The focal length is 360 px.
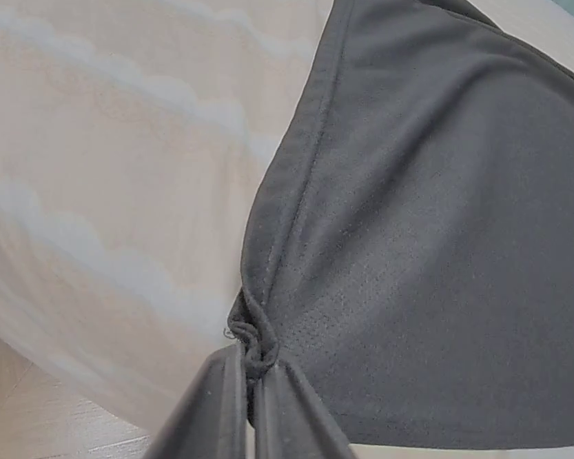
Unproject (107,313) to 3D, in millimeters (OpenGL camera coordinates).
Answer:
(-67, -33, -125)

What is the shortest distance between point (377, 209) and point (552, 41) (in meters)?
0.623

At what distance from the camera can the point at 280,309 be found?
118mm

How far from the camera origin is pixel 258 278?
0.119m

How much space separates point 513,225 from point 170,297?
17.3 centimetres

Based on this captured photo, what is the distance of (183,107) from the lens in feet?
0.481

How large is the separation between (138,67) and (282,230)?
10.5 centimetres

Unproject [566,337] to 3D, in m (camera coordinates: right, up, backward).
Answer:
(0.139, -0.058, -0.154)

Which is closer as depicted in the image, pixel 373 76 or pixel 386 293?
pixel 386 293

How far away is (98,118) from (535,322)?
0.709 ft

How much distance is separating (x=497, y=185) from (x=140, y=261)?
187 mm

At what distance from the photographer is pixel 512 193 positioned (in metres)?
0.191

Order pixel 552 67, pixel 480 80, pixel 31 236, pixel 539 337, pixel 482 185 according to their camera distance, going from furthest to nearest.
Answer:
pixel 552 67
pixel 480 80
pixel 482 185
pixel 539 337
pixel 31 236

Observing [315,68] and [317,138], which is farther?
[315,68]

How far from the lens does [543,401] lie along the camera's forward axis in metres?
0.137

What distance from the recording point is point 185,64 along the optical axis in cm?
16.0

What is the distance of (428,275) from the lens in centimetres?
14.4

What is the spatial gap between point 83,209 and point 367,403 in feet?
0.397

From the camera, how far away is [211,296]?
0.123 m

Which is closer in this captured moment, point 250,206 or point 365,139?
point 250,206

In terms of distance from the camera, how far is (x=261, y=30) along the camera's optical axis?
0.195m

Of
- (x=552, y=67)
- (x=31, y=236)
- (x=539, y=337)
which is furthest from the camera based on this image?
(x=552, y=67)

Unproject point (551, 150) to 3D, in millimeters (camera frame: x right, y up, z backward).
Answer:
(202, 53, -234)
